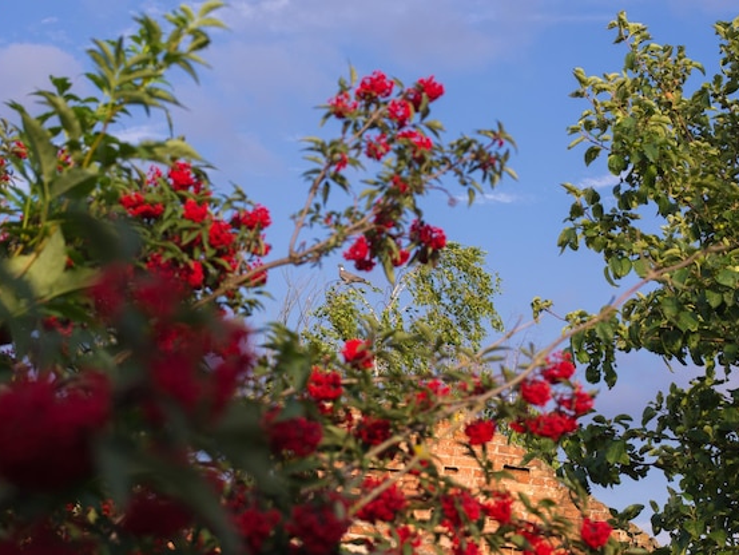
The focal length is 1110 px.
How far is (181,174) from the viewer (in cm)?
427

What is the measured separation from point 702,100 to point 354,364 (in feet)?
20.8

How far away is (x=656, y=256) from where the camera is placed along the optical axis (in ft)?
25.8

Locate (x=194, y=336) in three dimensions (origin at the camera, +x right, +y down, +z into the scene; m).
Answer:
(-0.43, 0.14, 2.70)

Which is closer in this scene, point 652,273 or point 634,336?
point 652,273

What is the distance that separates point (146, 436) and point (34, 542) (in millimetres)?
693

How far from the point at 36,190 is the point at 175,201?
2.20ft

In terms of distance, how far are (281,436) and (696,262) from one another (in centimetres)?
500

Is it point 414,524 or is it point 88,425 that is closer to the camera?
point 88,425

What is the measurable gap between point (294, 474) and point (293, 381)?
0.28 metres

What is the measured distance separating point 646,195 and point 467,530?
196 inches

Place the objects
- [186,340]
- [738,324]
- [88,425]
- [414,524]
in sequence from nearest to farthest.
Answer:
[88,425] → [186,340] → [414,524] → [738,324]

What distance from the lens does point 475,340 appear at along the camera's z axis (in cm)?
2714

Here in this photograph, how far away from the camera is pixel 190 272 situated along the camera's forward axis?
402cm

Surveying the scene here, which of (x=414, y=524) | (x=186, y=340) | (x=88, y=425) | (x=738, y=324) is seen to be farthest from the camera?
(x=738, y=324)

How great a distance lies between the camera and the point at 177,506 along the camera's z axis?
1.96 meters

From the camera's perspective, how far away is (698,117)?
31.0 feet

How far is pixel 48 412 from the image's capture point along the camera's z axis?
173cm

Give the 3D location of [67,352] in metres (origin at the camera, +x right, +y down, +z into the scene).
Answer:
(-0.98, 0.24, 3.60)

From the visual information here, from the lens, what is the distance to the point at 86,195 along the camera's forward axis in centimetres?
343

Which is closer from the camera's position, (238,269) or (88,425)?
(88,425)

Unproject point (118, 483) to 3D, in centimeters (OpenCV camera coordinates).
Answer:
(-38, 31, 167)

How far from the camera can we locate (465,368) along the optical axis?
400 cm
